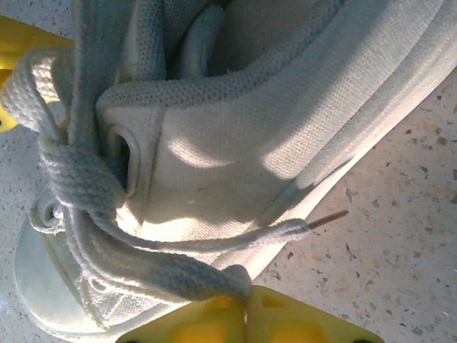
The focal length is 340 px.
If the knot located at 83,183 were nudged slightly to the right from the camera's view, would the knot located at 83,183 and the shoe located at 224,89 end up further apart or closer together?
Closer together.

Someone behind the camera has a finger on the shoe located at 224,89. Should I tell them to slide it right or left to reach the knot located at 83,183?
Left.

